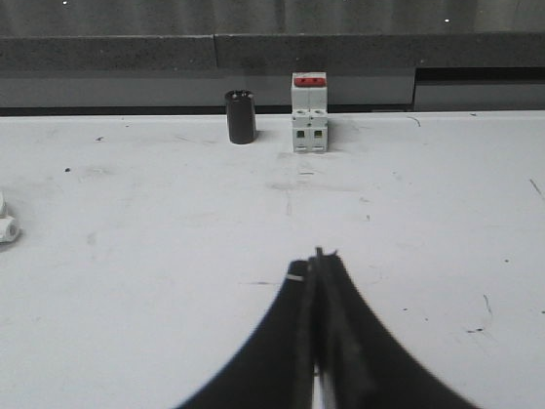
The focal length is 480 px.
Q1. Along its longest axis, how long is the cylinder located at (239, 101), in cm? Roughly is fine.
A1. about 6 cm

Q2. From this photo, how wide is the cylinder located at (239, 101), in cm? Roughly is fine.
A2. about 3 cm

